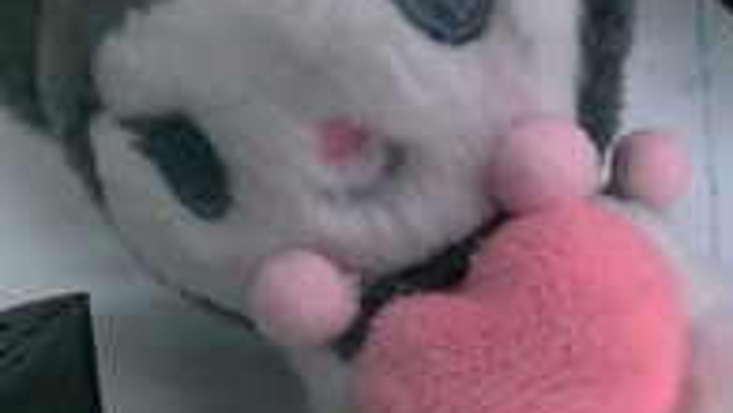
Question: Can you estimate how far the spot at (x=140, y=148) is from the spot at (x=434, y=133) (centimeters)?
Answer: roughly 2.9 cm

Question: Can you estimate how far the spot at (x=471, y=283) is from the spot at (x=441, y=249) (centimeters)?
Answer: roughly 0.6 cm

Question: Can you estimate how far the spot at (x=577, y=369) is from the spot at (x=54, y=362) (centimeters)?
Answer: roughly 5.1 cm

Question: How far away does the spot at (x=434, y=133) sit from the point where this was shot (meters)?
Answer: Depth: 0.074 m.

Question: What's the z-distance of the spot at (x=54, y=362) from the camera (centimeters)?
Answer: The depth is 8.1 cm.

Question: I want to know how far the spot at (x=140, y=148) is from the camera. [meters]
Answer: Roughly 0.081 m from the viewpoint.

